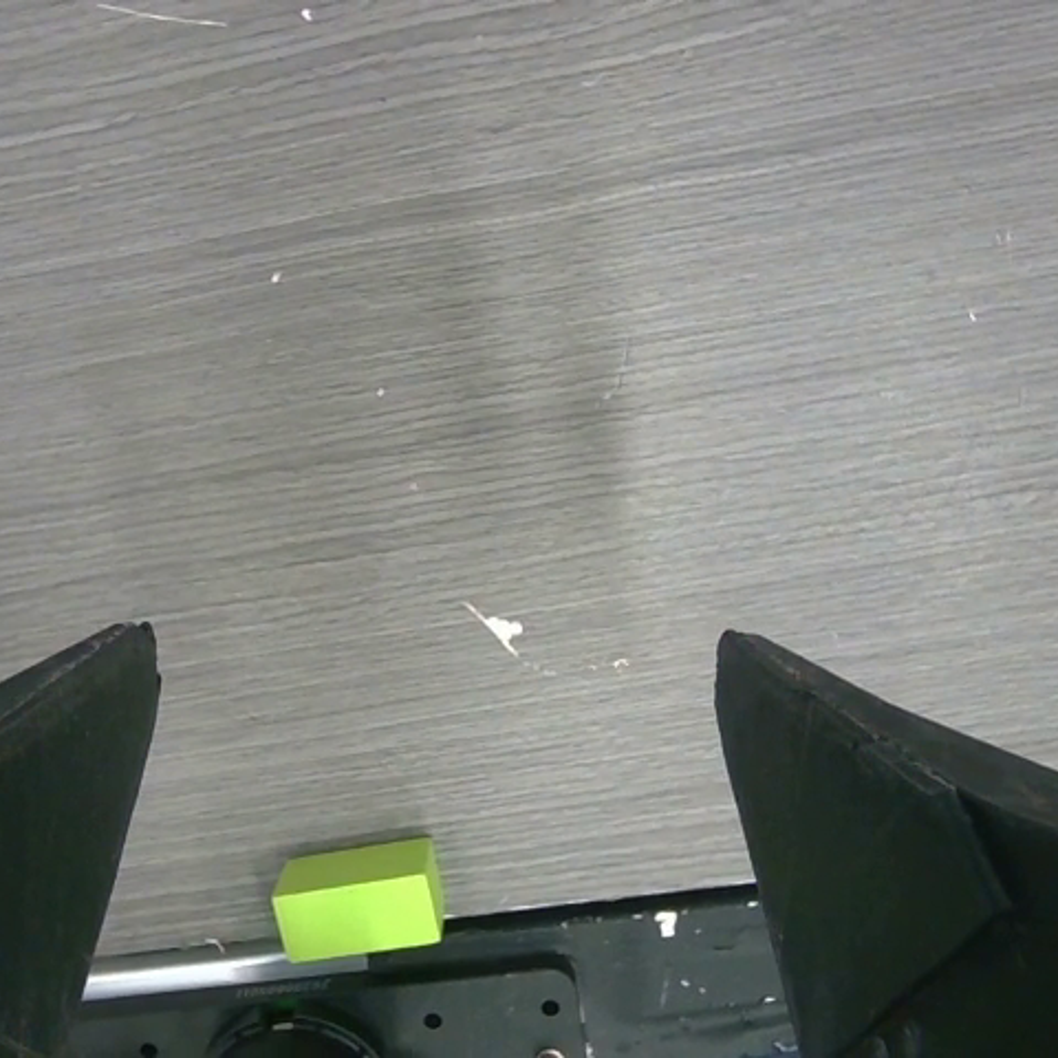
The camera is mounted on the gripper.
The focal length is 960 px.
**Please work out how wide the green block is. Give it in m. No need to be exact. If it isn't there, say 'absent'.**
0.03 m

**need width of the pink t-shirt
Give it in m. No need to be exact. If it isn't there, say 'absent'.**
absent

